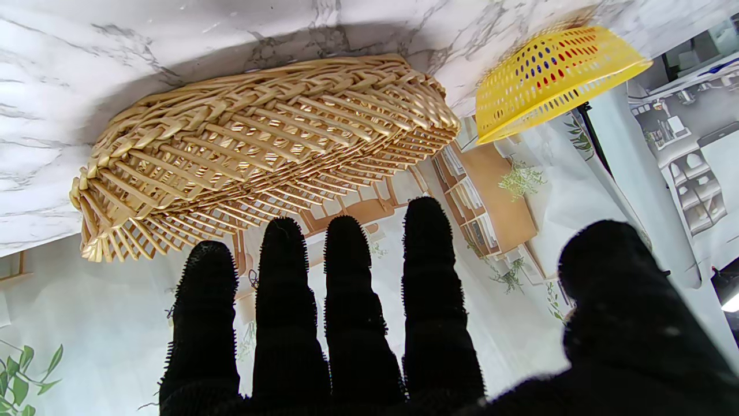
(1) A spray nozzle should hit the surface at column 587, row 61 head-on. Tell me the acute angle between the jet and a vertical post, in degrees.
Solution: 65°
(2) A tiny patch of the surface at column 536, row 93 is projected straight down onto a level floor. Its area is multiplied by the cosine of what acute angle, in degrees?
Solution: 64°
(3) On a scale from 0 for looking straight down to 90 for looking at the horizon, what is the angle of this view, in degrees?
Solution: 87°
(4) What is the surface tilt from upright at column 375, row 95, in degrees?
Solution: 18°
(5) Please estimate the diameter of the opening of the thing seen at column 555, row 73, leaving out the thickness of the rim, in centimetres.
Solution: 16.3 cm
